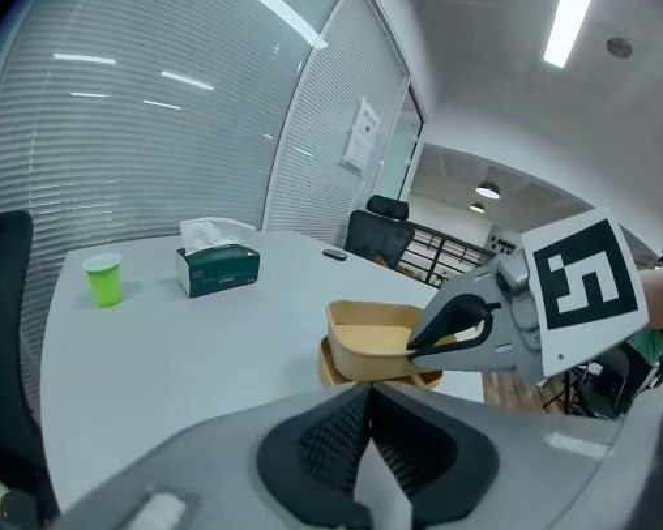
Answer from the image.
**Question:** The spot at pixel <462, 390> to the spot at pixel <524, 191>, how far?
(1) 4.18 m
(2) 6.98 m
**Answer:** 1

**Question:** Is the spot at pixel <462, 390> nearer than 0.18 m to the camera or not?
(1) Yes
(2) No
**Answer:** 2

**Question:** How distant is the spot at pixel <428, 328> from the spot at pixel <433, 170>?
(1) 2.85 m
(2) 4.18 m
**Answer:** 2

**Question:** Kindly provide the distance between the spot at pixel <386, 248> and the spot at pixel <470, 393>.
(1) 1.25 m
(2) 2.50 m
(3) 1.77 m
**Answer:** 1

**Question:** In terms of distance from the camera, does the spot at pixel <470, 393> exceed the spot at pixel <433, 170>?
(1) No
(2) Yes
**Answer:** 1

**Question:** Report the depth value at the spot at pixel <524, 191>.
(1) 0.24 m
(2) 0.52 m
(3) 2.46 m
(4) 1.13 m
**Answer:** 3

